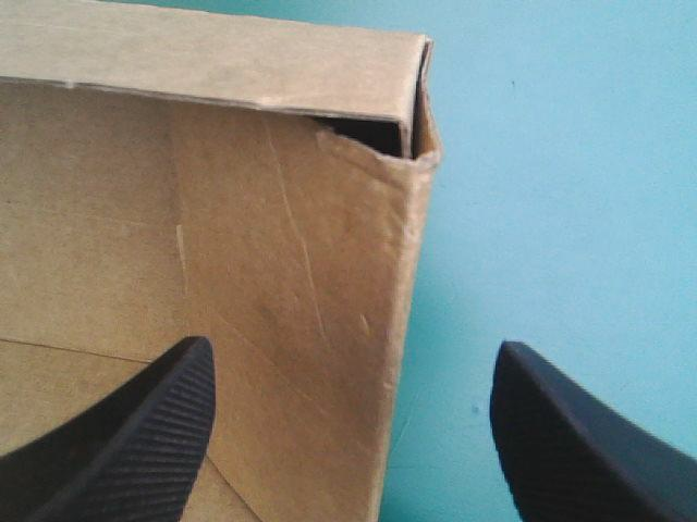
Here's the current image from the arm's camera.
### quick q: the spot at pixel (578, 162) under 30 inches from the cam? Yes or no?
yes

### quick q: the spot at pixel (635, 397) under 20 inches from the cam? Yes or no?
yes

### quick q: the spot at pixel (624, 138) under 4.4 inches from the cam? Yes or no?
no

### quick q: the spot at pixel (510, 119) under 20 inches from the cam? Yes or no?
yes

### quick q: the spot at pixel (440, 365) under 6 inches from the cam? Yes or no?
no

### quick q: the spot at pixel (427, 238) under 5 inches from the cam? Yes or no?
no

